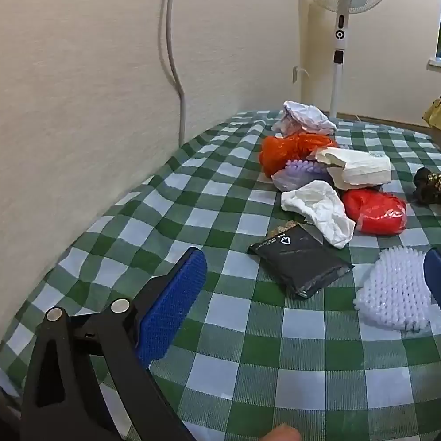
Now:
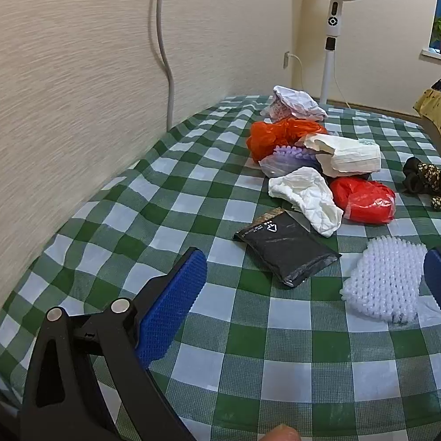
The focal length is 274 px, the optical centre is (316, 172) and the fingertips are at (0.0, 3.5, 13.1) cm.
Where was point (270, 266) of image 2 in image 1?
[284, 277]
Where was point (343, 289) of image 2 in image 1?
[356, 299]
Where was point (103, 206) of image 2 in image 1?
[118, 221]
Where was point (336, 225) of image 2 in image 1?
[348, 236]
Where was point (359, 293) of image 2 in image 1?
[372, 302]
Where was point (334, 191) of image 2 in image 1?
[346, 203]
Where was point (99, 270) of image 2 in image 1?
[115, 283]
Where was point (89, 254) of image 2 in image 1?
[105, 268]
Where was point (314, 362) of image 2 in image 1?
[328, 370]
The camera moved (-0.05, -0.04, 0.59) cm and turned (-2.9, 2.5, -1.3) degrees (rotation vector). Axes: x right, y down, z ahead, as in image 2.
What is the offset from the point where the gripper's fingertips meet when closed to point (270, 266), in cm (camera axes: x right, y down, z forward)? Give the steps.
Match in image 1: (284, 277)
Lens distortion: small
With the camera's turn undone = (284, 277) rotated by (2.9, -2.5, 1.3) degrees = (270, 261)
Disparity in y = 261 - 266 = -5 px, too small to triangulate
Depth by eye ~ 22.7 cm
Right of the camera ~ -4.0 cm
Down from the camera ~ 8.2 cm
Offset = (right, down, depth) - fingertips = (-4.0, 8.2, 22.7) - (0.0, 3.5, 13.1) = (-4.0, 4.7, 9.6) cm
Between the fingers? no
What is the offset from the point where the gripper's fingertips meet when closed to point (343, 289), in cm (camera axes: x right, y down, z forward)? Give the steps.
Match in image 1: (356, 299)
Lens distortion: too large to triangulate
Depth by eye ~ 19.9 cm
Right of the camera ~ 2.2 cm
Down from the camera ~ 9.1 cm
Offset = (right, down, depth) - fingertips = (2.2, 9.1, 19.9) - (0.0, 3.5, 13.1) = (2.2, 5.6, 6.8) cm
Between the fingers? no
